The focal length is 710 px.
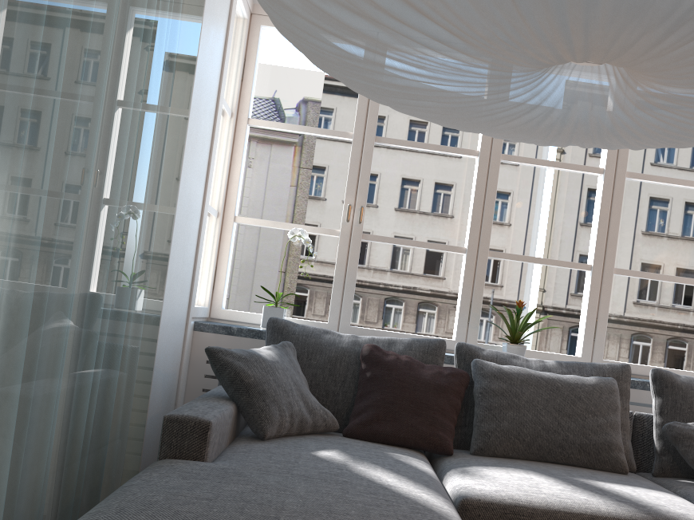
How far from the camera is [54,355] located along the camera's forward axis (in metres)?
1.83

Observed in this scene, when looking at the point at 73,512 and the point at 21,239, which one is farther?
the point at 73,512

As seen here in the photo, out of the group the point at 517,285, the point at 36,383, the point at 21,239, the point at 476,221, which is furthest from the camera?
the point at 517,285

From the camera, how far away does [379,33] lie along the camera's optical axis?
4.47 feet

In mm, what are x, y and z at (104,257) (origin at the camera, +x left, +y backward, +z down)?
(714, -2105, -7)

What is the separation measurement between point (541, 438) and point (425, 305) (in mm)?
55836

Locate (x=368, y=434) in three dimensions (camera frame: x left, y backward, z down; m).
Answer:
(-0.09, -2.81, 0.70)

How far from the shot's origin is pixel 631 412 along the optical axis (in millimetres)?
3198

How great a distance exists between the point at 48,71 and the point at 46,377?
0.74 m

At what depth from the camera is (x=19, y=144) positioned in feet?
5.01

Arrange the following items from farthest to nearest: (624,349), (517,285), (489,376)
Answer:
(517,285) > (624,349) > (489,376)

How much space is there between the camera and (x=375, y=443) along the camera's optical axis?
2802 mm

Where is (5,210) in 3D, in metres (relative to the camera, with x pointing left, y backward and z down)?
(0.71, -1.49, -0.10)

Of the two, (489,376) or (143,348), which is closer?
(143,348)

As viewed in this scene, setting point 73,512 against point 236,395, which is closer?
point 73,512

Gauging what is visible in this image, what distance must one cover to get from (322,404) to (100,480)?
982 mm

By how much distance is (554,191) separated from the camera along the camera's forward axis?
2106 inches

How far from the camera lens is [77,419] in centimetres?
204

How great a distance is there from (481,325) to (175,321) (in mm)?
54894

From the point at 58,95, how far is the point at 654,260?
174 ft

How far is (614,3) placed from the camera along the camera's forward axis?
42.8 inches

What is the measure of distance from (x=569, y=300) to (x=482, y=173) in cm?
5083

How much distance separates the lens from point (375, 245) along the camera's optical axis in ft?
198
